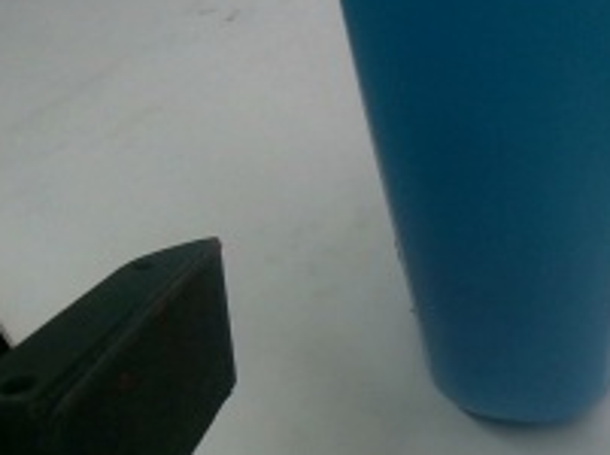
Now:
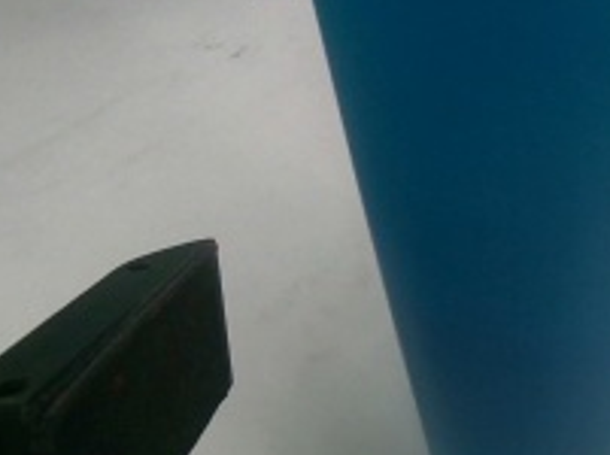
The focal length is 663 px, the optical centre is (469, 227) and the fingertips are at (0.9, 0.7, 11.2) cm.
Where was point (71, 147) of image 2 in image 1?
[75, 110]
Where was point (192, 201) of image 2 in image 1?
[195, 159]
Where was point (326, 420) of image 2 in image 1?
[332, 348]
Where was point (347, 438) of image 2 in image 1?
[352, 362]
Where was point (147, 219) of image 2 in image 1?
[153, 176]
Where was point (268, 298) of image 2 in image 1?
[272, 243]
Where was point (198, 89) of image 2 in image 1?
[195, 52]
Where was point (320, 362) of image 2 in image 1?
[324, 297]
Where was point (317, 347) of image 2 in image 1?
[321, 284]
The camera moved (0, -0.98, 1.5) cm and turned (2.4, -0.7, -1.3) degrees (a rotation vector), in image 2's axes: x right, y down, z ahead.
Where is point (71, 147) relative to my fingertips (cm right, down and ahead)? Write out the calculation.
Same point in image 1: (75, 110)
Lens distortion: small
Corrected for the turn = (75, 110) rotated by (-2.4, 0.7, 1.3) degrees = (91, 130)
Disparity in x = 91 − 71 = 20 px
Pixels from centre = 91 − 469 = -378 px
Depth = (focal length × move right − pixels from centre × move ahead) ÷ disparity = (663 × 0 − (-378) × 1.5) ÷ 20 = (0 − (-567)) ÷ 20 = 567 ÷ 20 = 28.4 cm
Right of the camera ≈ -17.2 cm
Down from the camera ≈ -3.5 cm
From the fingertips = (right, down, depth) − fingertips = (-17.2, -3.5, 28.4) − (0.9, 0.7, 11.2) = (-18.1, -4.2, 17.2) cm
Would the fingertips close on that exact spot? no
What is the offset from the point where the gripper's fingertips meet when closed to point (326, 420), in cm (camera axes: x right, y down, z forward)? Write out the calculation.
Same point in image 1: (332, 348)
Lens distortion: small
Corrected for the turn = (332, 348) rotated by (-2.4, 0.7, 1.3) degrees = (336, 374)
Disparity in y = 374 − 420 = -46 px
Pixels from centre = 374 − 227 = 147 px
Depth = (focal length × move down − pixels from centre × move ahead) ÷ disparity = (663 × (-0.98) − 147 × 1.5) ÷ (-46) = (-649.74 − 220.5) ÷ (-46) = -870.24 ÷ (-46) = 18.9 cm
Right of the camera = (x − centre x) × depth ÷ focal length = (326 − 469) × 18.9 ÷ 663 = -4.1 cm
Down from the camera = (y − centre y) × depth ÷ focal length = (420 − 227) × 18.9 ÷ 663 = 5.5 cm
From the fingertips = (right, down, depth) − fingertips = (-4.1, 5.5, 18.9) − (0.9, 0.7, 11.2) = (-5.0, 4.8, 7.7) cm
Would the fingertips close on that exact spot? no
